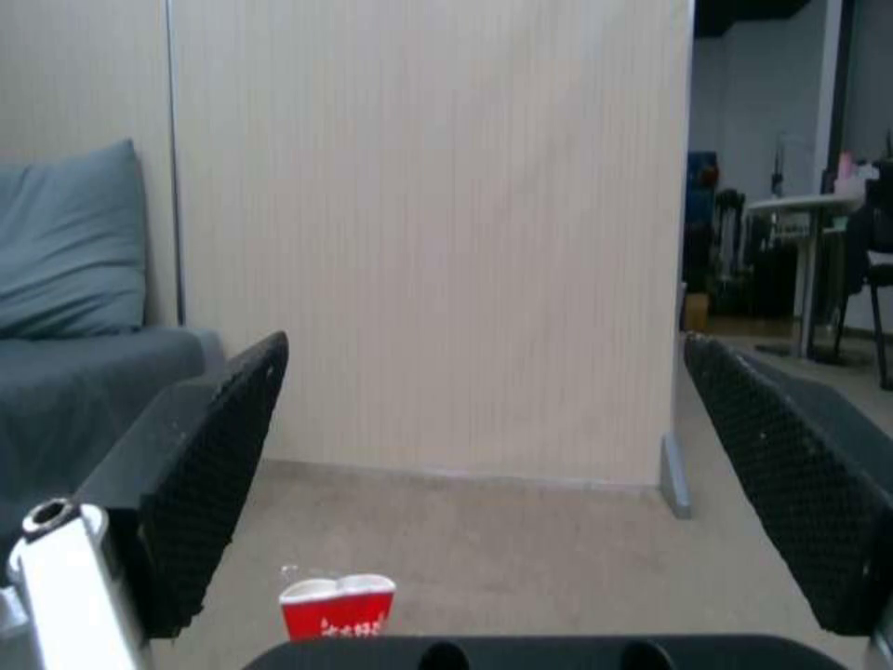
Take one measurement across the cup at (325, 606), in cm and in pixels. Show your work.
Real span: about 14.0 cm
Opposite edges: (281, 610), (393, 602)
Apparent span = sqrt((393 - 281)^2 + (610 - 602)^2) = 112 px
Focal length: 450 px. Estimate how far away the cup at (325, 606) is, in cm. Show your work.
Distance from the camera = focal length * real span / apparent span = 450 * 14.0 / 112 = 56.2 cm
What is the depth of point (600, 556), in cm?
91.7
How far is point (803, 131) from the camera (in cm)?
529.8
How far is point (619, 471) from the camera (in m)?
1.202
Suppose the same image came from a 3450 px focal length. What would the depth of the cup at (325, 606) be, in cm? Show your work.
Distance from the camera = focal length * real span / apparent span = 3450 * 14.0 / 112 = 431.2 cm
